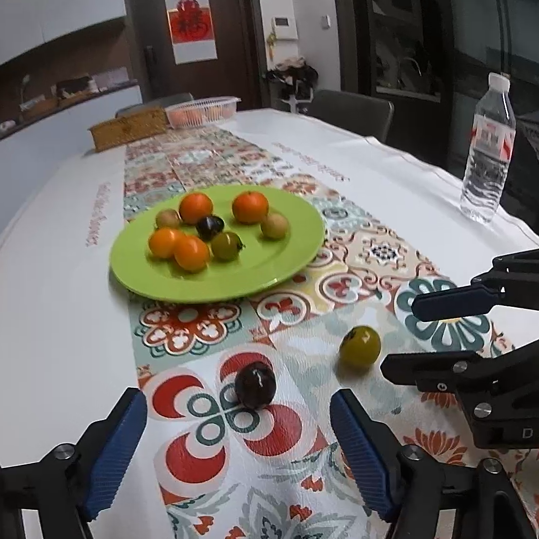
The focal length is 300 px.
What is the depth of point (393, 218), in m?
0.322
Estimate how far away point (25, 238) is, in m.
0.420
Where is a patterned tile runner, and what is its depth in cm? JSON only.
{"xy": [275, 533], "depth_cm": 12.4}
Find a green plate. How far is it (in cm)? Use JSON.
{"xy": [264, 263], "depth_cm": 26.6}
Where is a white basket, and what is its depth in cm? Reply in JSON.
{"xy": [196, 113], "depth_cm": 82.0}
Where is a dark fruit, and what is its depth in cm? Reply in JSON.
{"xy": [256, 384], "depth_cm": 16.8}
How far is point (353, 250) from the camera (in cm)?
27.8
